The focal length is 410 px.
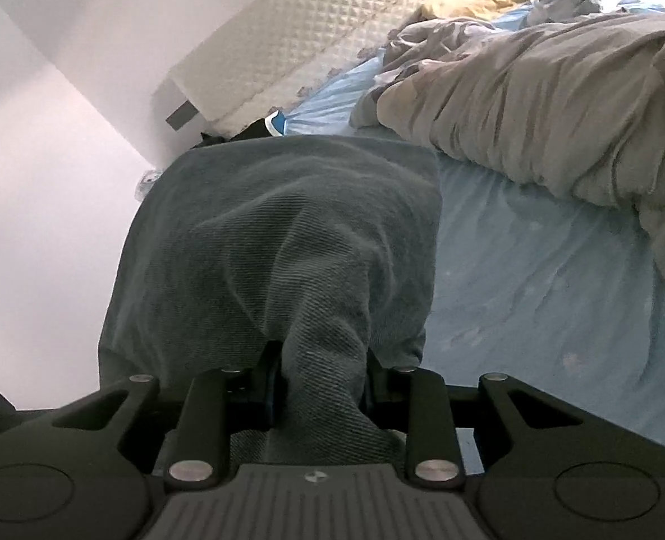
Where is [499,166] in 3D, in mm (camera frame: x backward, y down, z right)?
(-648, -170, 283)

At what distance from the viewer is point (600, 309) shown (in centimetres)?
45.8

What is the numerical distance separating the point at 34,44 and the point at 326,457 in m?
2.30

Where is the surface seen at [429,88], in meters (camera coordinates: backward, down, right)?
(-0.752, -0.353, 0.195)

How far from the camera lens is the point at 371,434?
95 mm

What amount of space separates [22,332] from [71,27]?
1.45 m

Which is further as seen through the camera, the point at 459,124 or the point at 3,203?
the point at 3,203

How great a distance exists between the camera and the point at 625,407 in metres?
0.36

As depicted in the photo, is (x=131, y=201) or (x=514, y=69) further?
(x=131, y=201)

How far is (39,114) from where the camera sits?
1368mm

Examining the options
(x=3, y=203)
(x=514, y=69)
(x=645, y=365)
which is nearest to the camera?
(x=645, y=365)

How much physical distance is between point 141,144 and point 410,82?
1623 millimetres

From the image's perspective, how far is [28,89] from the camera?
52.73 inches

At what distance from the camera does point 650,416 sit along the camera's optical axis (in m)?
0.34

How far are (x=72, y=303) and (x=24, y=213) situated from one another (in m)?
0.37

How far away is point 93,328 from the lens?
1.27m

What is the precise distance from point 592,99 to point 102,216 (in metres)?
1.70

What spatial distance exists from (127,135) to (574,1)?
202.2cm

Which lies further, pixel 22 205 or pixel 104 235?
pixel 104 235

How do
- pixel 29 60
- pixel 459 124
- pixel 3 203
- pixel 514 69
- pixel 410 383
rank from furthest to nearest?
pixel 29 60 → pixel 3 203 → pixel 459 124 → pixel 514 69 → pixel 410 383

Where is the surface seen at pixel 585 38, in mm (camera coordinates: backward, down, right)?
(-446, -322, 368)

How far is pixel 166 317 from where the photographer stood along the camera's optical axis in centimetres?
13.8

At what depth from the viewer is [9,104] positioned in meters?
1.22
